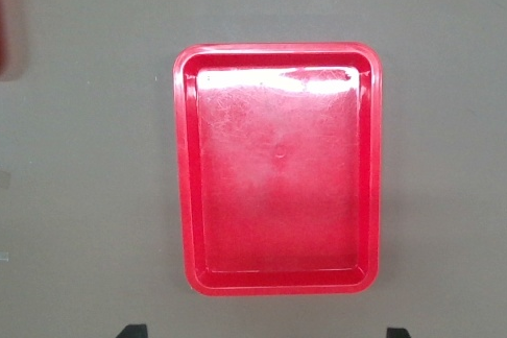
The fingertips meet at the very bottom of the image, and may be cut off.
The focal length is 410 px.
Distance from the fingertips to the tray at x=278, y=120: 0.413 meters.
